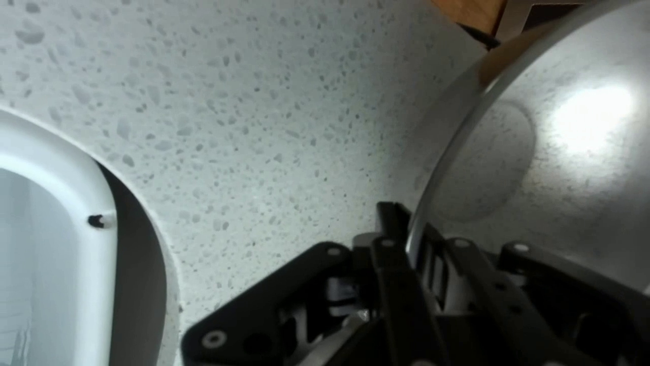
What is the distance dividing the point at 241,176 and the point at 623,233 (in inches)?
8.40

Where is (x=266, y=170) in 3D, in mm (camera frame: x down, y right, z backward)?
(-6, -27, -164)

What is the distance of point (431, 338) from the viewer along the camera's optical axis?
0.247ft

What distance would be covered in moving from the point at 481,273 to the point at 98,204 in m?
0.15

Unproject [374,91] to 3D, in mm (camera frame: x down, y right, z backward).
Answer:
(-49, 24, -195)

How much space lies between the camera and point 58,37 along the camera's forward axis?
102 millimetres

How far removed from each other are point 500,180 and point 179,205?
0.17 meters

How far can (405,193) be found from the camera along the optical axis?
154mm

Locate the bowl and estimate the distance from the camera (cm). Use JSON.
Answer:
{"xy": [569, 193], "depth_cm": 21.7}

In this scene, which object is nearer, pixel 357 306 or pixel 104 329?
pixel 357 306

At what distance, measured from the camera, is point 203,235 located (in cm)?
15.4

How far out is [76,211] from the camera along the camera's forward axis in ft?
0.49

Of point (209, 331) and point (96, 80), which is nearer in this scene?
point (209, 331)

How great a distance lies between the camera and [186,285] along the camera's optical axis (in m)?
0.16

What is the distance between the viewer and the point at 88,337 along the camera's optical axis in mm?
167

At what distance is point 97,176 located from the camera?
151mm

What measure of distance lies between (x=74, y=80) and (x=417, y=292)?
0.11 m
